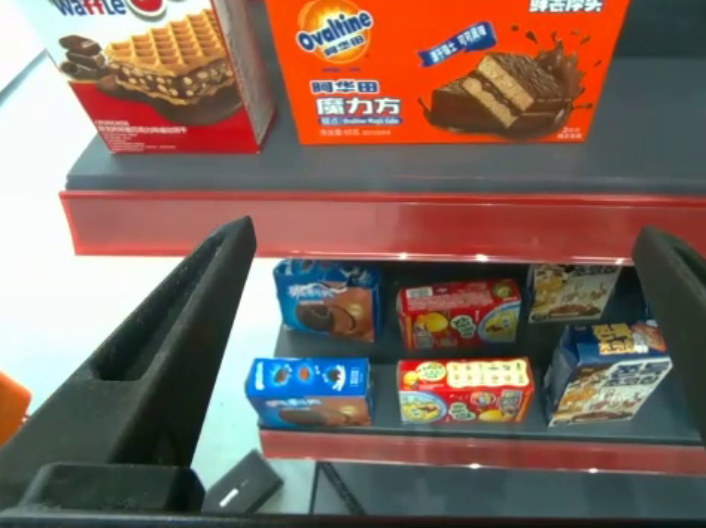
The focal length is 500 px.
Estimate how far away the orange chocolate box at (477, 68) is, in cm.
25.5
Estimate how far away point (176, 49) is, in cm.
24.4
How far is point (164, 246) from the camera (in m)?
0.289
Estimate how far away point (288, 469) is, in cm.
96.8
